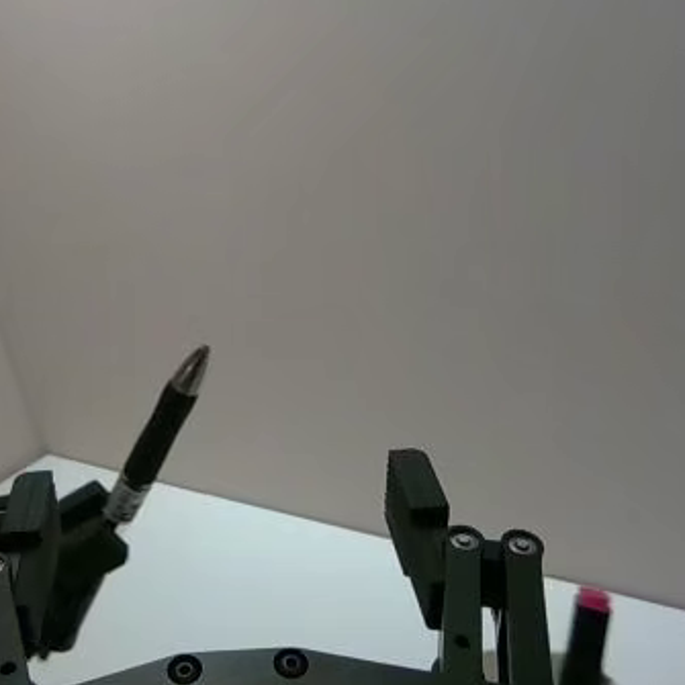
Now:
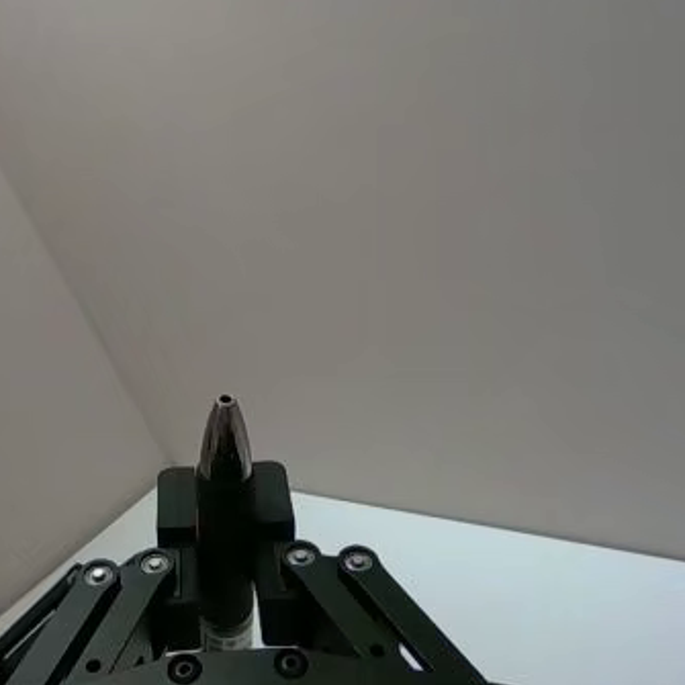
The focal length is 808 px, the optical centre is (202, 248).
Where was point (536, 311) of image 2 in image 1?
[389, 340]
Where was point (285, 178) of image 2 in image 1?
[206, 202]
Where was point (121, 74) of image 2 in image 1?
[78, 87]
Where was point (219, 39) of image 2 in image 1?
[174, 78]
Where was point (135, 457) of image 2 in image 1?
[14, 435]
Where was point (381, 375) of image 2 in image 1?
[256, 380]
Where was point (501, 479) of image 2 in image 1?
[340, 479]
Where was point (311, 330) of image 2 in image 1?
[204, 335]
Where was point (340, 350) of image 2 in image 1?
[225, 355]
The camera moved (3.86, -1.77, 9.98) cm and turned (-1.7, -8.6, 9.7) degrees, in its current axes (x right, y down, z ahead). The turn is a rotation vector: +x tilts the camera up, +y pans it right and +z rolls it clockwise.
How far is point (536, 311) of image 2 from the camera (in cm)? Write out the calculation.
Match in image 1: (389, 340)
Lens distortion: small
Corrected for the turn = (389, 340) rotated by (1.7, 8.6, -9.7) degrees = (533, 275)
Disparity in y = 275 − 311 = -36 px
Pixels from centre = 275 − 248 = 27 px
Depth = (focal length × move down − pixels from centre × move ahead) ÷ disparity = (808 × (-1.77) − 27 × 9.98) ÷ (-36) = (-1430.16 − 269.46) ÷ (-36) = -1699.62 ÷ (-36) = 47.2 cm
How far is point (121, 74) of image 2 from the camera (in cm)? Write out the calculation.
Match in image 1: (78, 87)
Lens distortion: small
Corrected for the turn = (78, 87) rotated by (1.7, 8.6, -9.7) degrees = (172, 77)
Disparity in x = 172 − 121 = 51 px
Pixels from centre = 172 − 202 = -30 px
Depth = (focal length × move right − pixels from centre × move ahead) ÷ disparity = (808 × 3.86 − (-30) × 9.98) ÷ 51 = (3118.88 − (-299.4)) ÷ 51 = 3418.28 ÷ 51 = 67.0 cm
